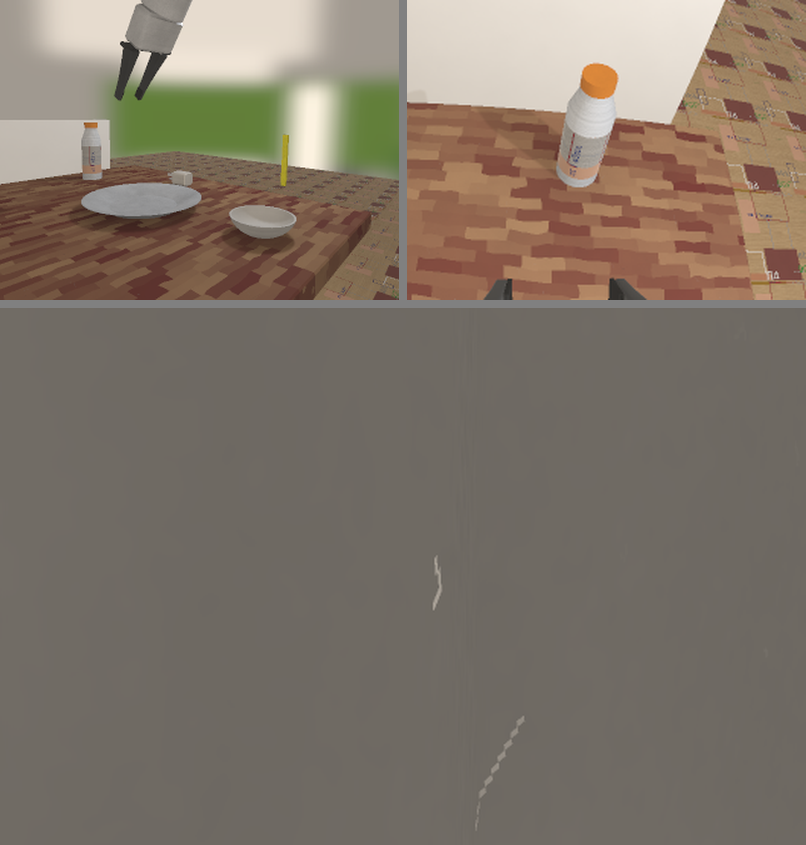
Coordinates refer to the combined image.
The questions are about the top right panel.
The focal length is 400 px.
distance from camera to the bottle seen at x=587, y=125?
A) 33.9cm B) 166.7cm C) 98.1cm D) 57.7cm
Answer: A
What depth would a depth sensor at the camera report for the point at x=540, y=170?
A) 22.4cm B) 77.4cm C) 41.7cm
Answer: C
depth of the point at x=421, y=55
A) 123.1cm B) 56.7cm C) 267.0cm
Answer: B
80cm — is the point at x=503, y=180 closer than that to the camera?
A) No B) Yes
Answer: B
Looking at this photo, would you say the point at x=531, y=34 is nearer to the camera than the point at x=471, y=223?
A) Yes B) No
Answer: B
